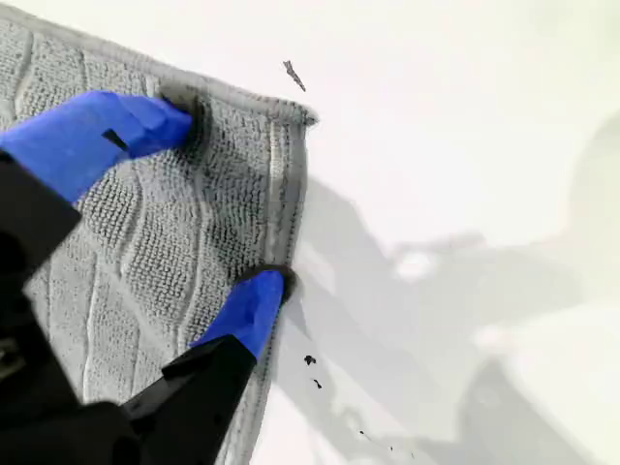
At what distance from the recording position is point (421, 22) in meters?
0.112

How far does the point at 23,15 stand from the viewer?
165mm

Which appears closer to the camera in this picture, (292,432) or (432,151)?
(432,151)

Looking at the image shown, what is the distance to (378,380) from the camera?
5.63 inches

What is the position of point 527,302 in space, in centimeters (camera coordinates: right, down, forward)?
(5.8, 1.9, 11.9)

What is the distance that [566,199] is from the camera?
10.9cm

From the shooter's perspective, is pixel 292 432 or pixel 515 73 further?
pixel 292 432

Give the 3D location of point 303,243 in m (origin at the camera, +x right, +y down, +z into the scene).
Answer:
(-0.003, 0.004, 0.142)

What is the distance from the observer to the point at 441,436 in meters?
0.139

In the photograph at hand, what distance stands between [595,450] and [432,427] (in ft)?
0.146

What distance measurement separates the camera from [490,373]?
0.128 meters

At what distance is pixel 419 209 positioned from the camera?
0.124 m

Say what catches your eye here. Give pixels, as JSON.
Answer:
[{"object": "towel", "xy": [144, 241]}]

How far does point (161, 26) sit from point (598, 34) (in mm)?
124

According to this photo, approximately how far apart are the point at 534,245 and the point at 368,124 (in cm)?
5.5

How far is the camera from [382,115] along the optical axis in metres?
0.122

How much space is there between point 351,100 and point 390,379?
3.44 inches
